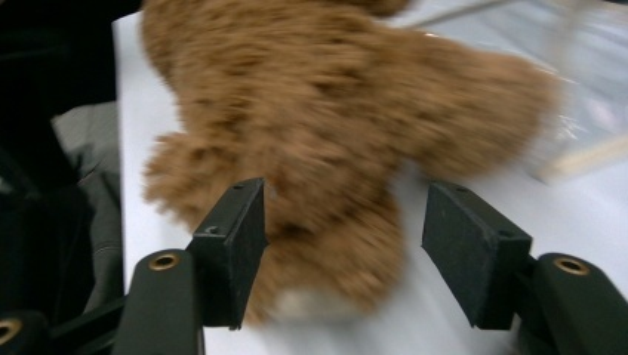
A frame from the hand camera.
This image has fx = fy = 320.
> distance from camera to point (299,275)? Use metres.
Roughly 0.156 m.
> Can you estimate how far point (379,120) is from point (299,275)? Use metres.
It comes to 0.085 m.
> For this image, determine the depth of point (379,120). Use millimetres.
Point (379,120) sits about 156 mm away.
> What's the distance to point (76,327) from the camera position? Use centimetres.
Maybe 6.0 cm.
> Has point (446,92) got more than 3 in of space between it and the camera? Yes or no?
Yes.
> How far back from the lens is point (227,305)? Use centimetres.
The depth is 7.2 cm.
